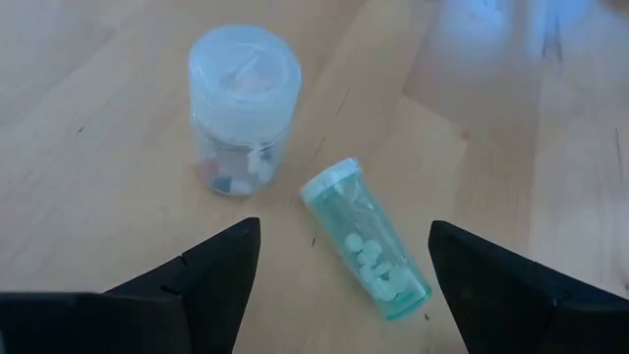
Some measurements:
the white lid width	3 cm
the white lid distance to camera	9 cm
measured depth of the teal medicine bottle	13 cm
